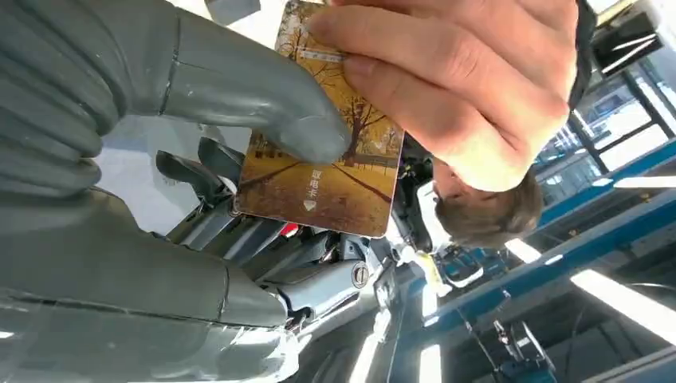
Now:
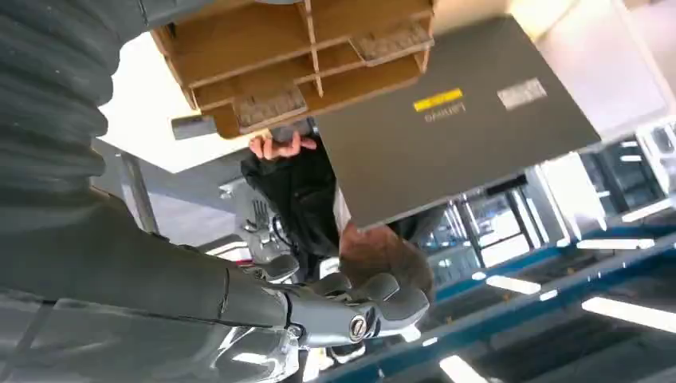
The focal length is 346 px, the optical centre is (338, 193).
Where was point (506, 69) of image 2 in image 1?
out of view
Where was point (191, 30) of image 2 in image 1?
out of view
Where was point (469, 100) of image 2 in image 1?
out of view
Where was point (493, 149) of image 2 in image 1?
out of view
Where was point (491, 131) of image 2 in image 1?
out of view
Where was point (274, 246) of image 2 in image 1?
hidden
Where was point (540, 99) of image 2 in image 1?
out of view
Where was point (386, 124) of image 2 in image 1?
out of view
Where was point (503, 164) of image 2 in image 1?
out of view
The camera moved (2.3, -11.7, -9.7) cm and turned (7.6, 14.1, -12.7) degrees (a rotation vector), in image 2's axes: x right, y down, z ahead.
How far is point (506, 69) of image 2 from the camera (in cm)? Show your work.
Same point in image 1: out of view, so can't triangulate
Estimated depth ≈ 50.7 cm
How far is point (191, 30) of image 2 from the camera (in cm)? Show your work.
Same point in image 1: out of view, so can't triangulate
Estimated depth ≈ 26.0 cm
